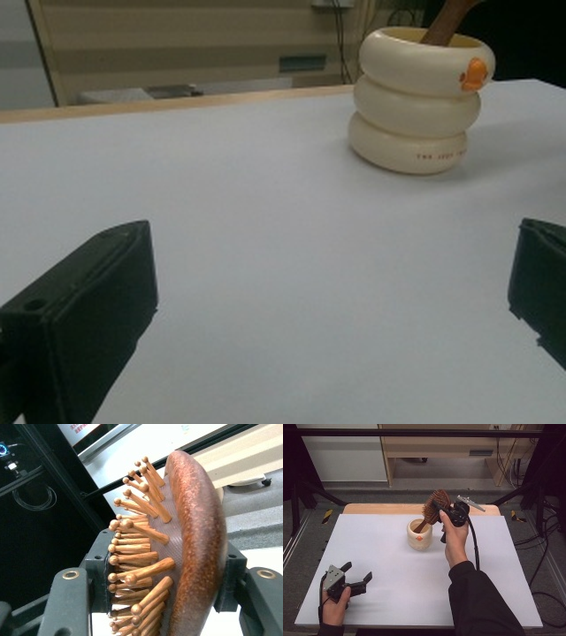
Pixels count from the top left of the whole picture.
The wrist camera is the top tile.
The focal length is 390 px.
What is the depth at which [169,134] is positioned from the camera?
0.353 meters

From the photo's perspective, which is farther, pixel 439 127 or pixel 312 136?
pixel 312 136

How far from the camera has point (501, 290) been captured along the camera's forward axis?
21.0cm

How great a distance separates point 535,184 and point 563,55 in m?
0.821

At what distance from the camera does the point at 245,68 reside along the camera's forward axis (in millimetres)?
1474

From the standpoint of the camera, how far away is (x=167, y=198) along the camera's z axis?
0.266 metres

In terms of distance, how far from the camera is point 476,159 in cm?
34.7

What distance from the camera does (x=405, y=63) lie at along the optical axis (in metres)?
0.269

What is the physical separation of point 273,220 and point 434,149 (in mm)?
144

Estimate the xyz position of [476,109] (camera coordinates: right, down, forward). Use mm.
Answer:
(151, -79, 294)

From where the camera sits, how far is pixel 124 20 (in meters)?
1.220

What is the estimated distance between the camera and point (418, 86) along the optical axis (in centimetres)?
27.3

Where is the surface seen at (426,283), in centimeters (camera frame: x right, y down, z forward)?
(8.0, 4.0, 21.1)

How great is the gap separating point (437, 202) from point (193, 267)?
183mm

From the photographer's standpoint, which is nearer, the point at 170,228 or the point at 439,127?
the point at 170,228

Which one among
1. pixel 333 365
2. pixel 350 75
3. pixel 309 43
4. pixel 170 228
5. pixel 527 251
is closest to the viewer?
pixel 527 251

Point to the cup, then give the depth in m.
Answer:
(420, 98), 0.281 m

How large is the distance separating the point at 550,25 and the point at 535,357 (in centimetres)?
107.6
